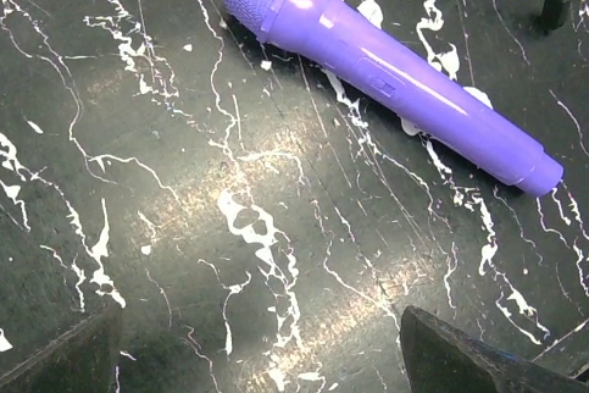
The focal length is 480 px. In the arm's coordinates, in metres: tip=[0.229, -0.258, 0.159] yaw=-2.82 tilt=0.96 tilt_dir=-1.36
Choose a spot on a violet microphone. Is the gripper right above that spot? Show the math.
Violet microphone: at (284, 3)
Where the gripper would land: (223, 308)
Error right in the image ~ 0.026 m
Error up in the image ~ 0.164 m
Image right, in the arm's axes = (cos(yaw), sin(yaw)) = (cos(-2.82), sin(-2.82)) = (-0.949, -0.316)
Image up, in the arm's axes = (-sin(yaw), cos(yaw)) = (0.316, -0.949)
Move = error right * image right + error up * image up = 0.026 * (-0.949, -0.316) + 0.164 * (0.316, -0.949) = (0.027, -0.164) m
New position = tip + move = (0.229, -0.258) + (0.027, -0.164) = (0.256, -0.422) m
Distance to move = sqrt(0.027**2 + (-0.164)**2) = 0.166 m
Lined up (within 0.02 m)? 0.166 >= 0.02, so no
